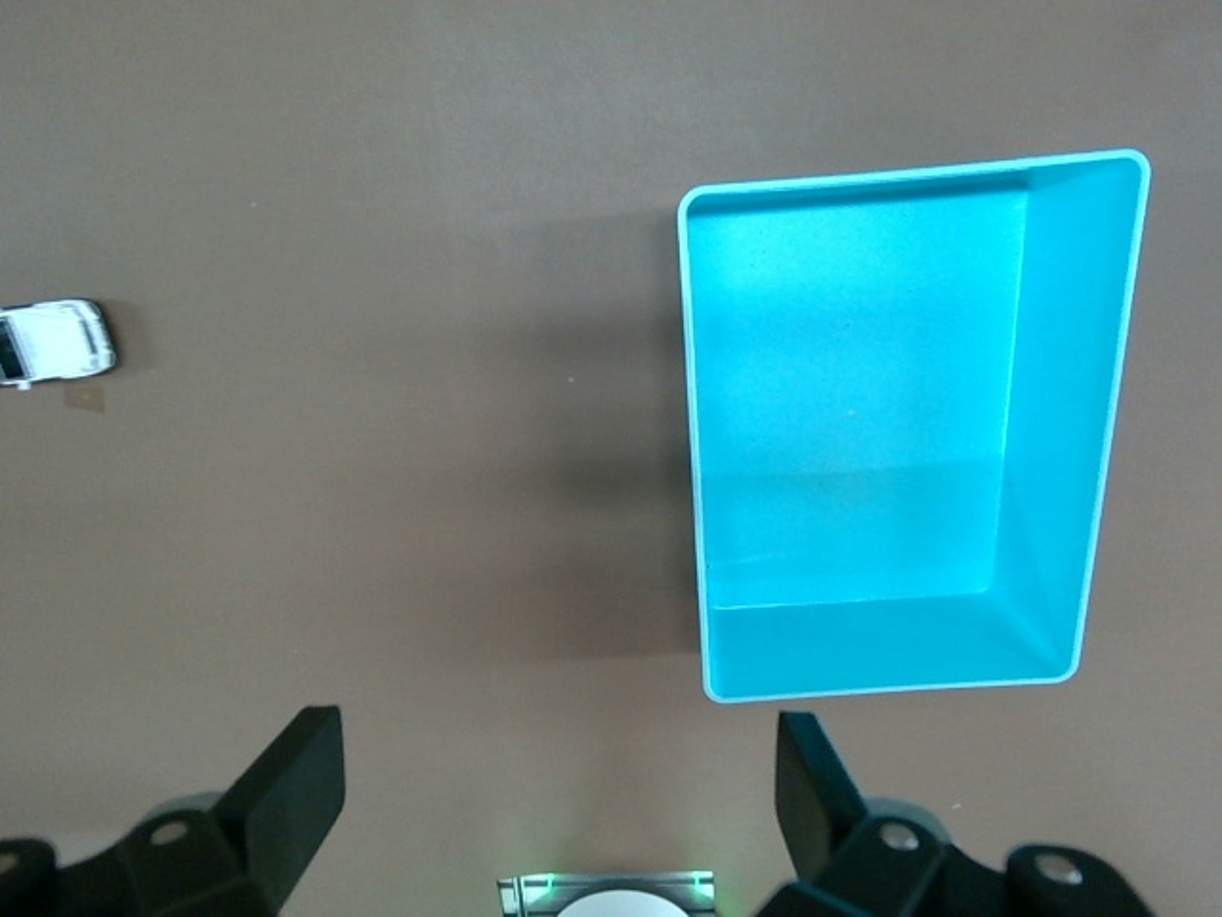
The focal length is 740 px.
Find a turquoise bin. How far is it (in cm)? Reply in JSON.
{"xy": [905, 335], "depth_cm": 50.1}
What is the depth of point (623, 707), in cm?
60.7
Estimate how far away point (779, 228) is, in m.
0.480
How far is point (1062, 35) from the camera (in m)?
0.443
